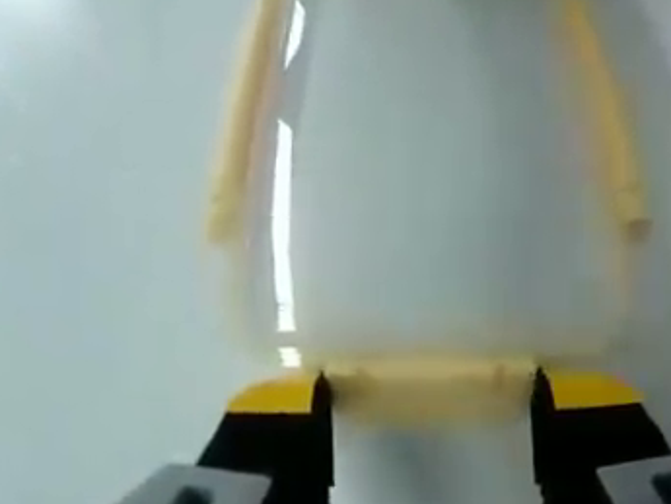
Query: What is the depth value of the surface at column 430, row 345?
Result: 5.0 in
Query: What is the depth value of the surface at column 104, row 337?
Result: 6.1 in
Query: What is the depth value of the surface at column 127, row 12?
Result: 7.9 in
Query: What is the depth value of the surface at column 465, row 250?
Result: 5.2 in
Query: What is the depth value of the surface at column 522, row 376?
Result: 4.2 in
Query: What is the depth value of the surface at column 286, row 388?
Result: 4.1 in
